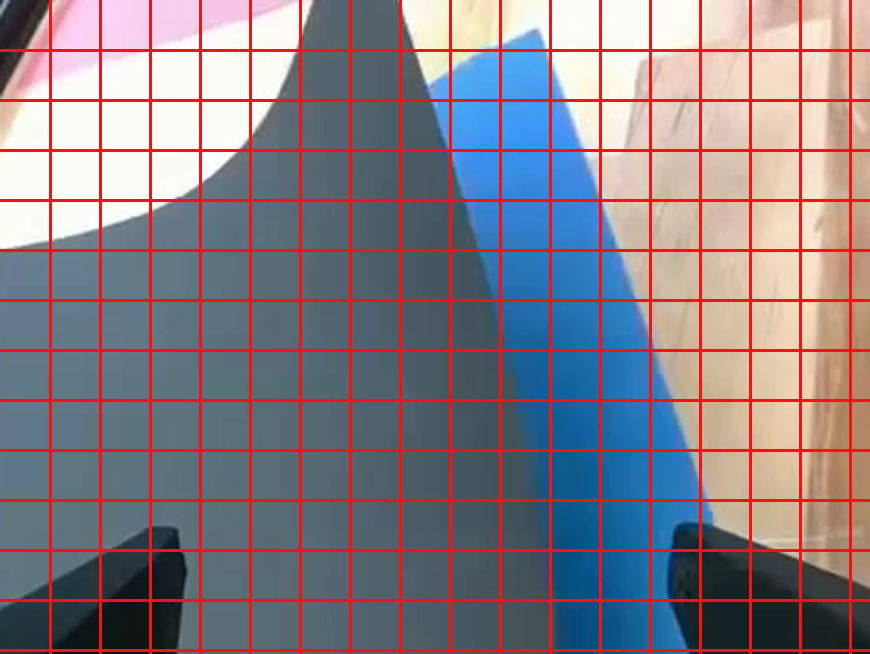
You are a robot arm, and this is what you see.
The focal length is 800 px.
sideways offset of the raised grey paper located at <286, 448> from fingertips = left: 31 mm
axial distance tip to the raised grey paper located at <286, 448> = 99 mm
